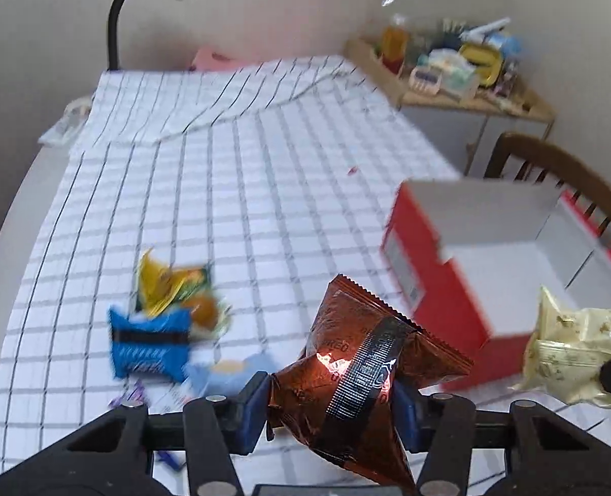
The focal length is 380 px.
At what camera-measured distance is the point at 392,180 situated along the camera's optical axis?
0.60m

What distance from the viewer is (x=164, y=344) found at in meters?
0.32

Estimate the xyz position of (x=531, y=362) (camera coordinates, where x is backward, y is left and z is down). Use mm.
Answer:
(-177, -125, 61)

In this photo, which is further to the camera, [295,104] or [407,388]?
[295,104]

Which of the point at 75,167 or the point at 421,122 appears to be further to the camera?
the point at 421,122

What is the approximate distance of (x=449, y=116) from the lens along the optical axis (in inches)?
34.68

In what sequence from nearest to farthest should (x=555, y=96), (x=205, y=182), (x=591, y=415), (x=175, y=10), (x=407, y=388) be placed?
(x=407, y=388) < (x=591, y=415) < (x=205, y=182) < (x=175, y=10) < (x=555, y=96)

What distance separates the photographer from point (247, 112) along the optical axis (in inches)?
29.43

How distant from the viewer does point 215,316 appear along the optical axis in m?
0.37

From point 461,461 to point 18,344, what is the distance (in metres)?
0.45

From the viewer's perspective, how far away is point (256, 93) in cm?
79.7

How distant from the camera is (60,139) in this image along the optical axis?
646 millimetres

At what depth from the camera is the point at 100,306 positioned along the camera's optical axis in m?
0.38

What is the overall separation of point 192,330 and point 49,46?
0.92 meters

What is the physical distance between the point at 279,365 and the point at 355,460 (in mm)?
234

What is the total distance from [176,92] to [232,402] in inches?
32.60

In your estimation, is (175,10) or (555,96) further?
(555,96)

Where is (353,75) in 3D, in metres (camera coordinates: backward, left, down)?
(-0.867, -0.112, -0.428)

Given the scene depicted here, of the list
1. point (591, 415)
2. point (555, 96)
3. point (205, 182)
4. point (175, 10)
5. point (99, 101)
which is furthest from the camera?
point (555, 96)

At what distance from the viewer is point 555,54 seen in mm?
899

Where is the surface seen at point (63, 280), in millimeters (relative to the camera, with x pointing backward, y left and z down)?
(-398, 299, 31)

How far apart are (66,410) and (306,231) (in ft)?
1.16

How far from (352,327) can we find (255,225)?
35.8cm
